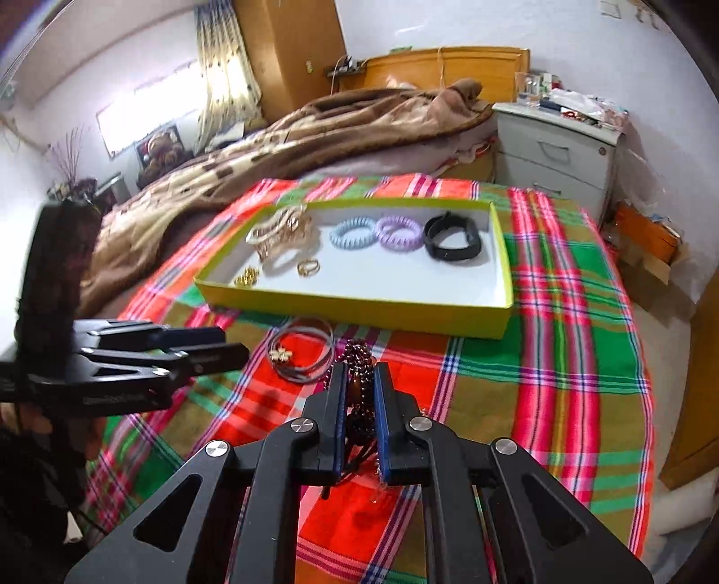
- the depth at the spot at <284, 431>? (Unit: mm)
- about 70 mm
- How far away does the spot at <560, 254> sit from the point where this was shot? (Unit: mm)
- about 219 mm
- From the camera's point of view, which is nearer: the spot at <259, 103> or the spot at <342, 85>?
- the spot at <342, 85>
